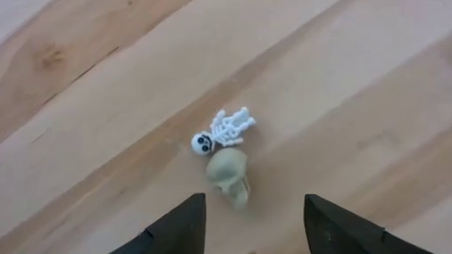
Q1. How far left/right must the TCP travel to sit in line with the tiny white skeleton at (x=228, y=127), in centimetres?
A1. left 1.1 cm

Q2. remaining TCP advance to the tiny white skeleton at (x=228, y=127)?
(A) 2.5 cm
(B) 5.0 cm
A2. B

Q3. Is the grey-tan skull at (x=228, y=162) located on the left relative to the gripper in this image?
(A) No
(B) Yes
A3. B

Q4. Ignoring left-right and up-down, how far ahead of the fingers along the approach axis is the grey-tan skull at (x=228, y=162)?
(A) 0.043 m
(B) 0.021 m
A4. A

